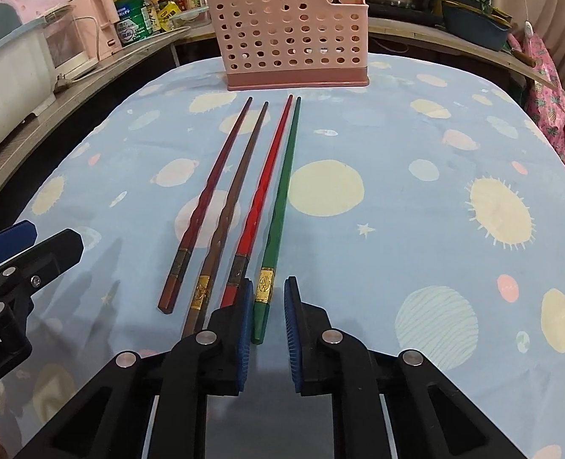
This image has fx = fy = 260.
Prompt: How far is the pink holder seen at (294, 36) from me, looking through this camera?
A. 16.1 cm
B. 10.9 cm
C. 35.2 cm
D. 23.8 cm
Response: D.

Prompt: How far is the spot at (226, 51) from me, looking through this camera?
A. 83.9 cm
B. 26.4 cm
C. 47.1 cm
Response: B.

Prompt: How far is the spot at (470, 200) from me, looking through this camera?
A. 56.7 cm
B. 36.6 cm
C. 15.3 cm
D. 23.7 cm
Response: C.

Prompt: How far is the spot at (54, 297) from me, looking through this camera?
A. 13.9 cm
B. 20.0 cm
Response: A.

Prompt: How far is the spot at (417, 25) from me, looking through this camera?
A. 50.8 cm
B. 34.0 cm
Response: A.

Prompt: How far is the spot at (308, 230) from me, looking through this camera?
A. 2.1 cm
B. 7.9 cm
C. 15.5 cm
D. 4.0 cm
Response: C.

